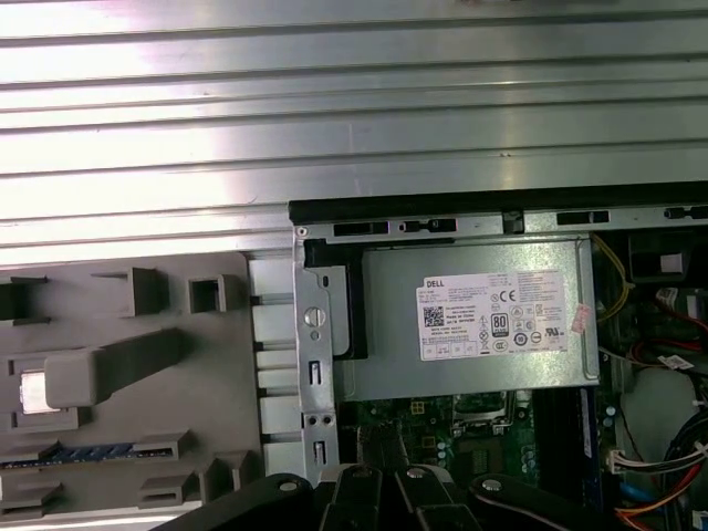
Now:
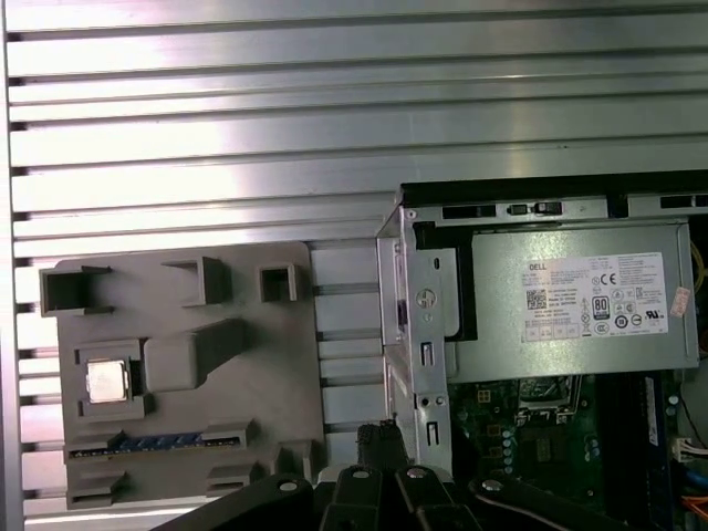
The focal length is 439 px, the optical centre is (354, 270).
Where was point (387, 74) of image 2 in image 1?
[327, 83]
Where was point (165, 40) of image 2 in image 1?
[107, 49]
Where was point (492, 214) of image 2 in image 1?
[385, 231]
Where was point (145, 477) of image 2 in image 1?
[78, 488]
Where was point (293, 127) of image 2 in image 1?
[232, 137]
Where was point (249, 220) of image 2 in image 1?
[188, 230]
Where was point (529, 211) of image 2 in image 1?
[422, 228]
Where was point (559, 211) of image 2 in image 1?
[453, 228]
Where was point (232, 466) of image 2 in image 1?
[167, 477]
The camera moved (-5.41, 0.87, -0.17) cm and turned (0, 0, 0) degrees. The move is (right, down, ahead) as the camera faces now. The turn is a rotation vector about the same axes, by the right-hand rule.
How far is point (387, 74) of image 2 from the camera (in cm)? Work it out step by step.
Same point in image 1: (327, 83)
Lens distortion: small
With the camera's turn undone = (327, 83) rotated by (0, 0, 0) degrees = (327, 83)
Disparity in x = 327 − 387 = -60 px
Pixels from centre = 327 − 354 = -27 px
Depth = (focal length × move right − pixels from centre × move ahead) / disparity = (439 × (-5.41) − (-27) × (-0.17)) / (-60) = (-2374.99 − 4.59) / (-60) = -2379.58 / (-60) = 39.7 cm
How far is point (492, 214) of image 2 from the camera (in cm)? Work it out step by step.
Same point in image 1: (385, 231)
Lens distortion: small
With the camera's turn undone = (385, 231) rotated by (0, 0, 0) degrees = (385, 231)
Disparity in x = 385 − 492 = -107 px
Pixels from centre = 385 − 354 = 31 px
Depth = (focal length × move right − pixels from centre × move ahead) / disparity = (439 × (-5.41) − 31 × (-0.17)) / (-107) = (-2374.99 − (-5.27)) / (-107) = -2369.72 / (-107) = 22.1 cm
